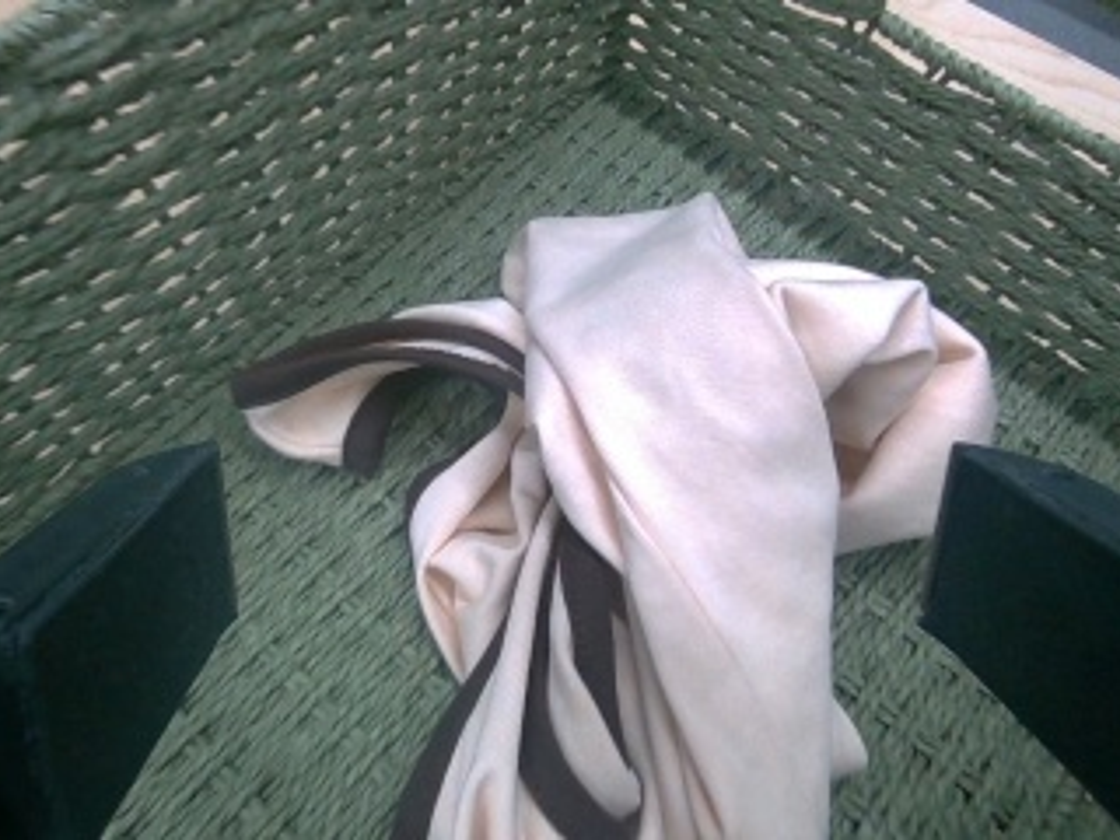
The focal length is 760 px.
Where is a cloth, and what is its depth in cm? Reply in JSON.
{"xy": [750, 393], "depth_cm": 15.5}
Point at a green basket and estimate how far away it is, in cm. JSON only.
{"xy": [159, 183], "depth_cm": 17.5}
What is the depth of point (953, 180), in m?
0.23
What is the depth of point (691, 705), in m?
0.14
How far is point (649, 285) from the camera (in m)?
0.17
